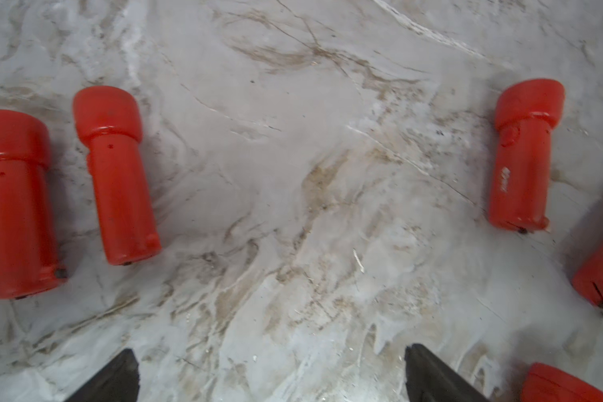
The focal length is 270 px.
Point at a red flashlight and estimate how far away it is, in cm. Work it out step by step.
Pixel: (9, 142)
Opposite edges: (4, 110), (28, 295)
Size in the image = √((28 - 4)² + (295 - 110)²) = 187 px
Physical size ≈ 12.1 cm
Distance = focal length × physical size / size in the image = 270 × 12.1 / 187 = 17.5 cm
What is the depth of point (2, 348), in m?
0.194
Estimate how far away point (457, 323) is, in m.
0.224
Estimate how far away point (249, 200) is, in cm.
23.1
